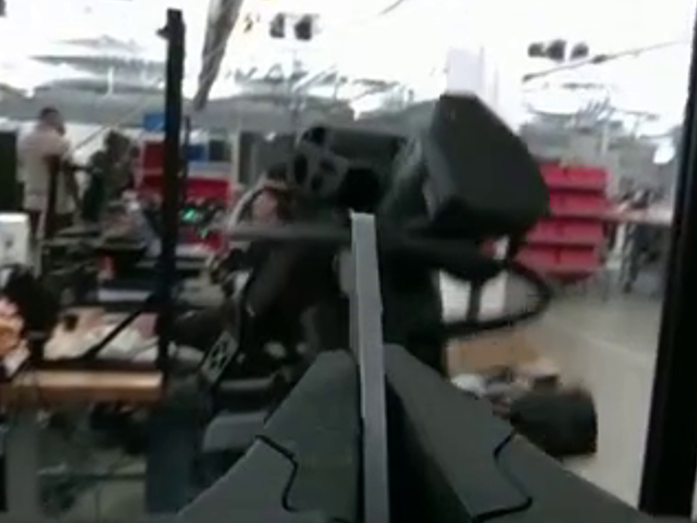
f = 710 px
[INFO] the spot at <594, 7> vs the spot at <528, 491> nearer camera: The spot at <528, 491>.
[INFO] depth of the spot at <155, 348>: 2.15m.
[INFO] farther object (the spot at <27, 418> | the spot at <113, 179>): The spot at <113, 179>.
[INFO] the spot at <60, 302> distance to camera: 1.99m.
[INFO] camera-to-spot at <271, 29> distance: 5.08m.
